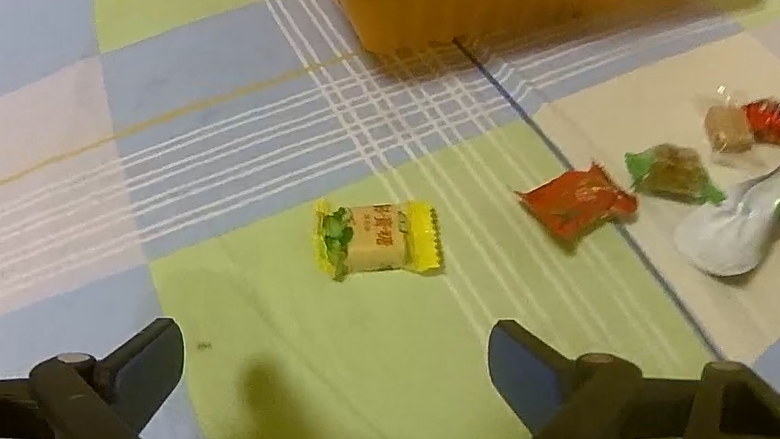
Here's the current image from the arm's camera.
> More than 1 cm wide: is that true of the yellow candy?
yes
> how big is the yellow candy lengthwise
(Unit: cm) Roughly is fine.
about 5 cm
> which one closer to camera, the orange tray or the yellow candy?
the yellow candy
